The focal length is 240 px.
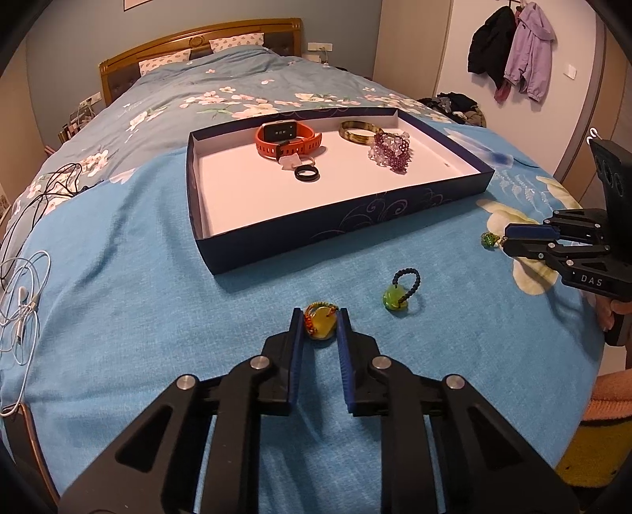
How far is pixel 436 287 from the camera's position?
0.489ft

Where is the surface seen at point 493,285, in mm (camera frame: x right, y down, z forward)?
(135, 24, 152)

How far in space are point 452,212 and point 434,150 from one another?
13.5cm

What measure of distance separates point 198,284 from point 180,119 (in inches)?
19.33

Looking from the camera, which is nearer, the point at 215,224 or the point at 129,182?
the point at 215,224

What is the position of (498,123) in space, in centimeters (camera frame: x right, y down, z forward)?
(123.8, -90.0, 114.6)

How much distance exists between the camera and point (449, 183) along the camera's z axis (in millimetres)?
184

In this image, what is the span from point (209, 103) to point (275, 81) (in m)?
0.57

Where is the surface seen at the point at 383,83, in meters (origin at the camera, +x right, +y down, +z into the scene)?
(0.676, -1.794, 2.028)

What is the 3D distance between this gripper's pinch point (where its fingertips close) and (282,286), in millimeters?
30

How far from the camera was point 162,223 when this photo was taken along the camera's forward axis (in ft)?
0.55

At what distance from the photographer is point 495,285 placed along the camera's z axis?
15.2 centimetres

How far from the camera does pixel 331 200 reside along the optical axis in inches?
7.75

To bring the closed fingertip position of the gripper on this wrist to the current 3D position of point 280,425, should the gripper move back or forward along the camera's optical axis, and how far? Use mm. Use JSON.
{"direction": "back", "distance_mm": 38}

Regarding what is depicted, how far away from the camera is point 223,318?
12.7 centimetres

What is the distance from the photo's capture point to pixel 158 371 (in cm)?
10.0

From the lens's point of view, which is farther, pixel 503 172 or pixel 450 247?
pixel 503 172

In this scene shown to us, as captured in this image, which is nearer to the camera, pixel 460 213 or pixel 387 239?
pixel 387 239

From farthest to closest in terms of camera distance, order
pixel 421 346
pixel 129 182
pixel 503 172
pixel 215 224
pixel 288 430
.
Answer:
pixel 503 172
pixel 129 182
pixel 215 224
pixel 421 346
pixel 288 430

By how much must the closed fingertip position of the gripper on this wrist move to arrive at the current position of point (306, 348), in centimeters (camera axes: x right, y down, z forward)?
(-0.6, 1.3, -1.1)

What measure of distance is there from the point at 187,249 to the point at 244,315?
0.226 ft

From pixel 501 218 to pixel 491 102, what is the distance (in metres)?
1.69

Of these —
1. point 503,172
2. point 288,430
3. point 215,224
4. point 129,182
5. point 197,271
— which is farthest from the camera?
point 503,172

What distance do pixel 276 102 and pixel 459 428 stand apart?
73.1 centimetres

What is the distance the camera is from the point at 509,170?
29.7 centimetres

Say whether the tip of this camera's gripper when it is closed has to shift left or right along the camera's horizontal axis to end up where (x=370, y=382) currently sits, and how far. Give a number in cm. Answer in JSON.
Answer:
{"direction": "right", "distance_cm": 1.7}

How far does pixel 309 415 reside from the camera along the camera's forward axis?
3.81 inches
